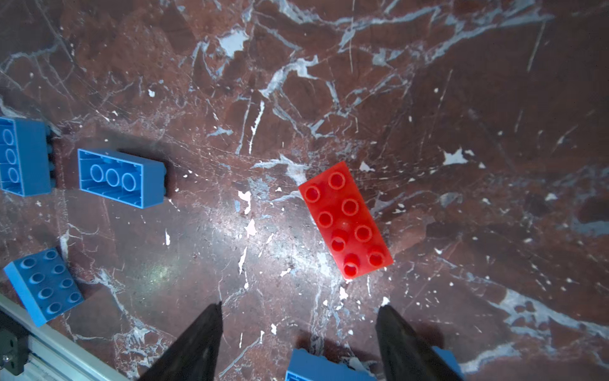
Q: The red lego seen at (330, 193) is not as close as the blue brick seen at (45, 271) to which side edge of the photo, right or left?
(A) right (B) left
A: B
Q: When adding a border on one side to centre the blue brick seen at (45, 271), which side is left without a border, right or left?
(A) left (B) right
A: B
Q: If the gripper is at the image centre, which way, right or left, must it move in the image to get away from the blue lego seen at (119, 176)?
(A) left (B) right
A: B
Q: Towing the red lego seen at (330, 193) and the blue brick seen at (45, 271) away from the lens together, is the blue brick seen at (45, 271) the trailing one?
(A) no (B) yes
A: A
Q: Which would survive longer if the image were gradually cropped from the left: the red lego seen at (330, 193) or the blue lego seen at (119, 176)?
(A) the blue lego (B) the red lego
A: B
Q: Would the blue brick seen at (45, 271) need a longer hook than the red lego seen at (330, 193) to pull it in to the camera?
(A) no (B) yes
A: B
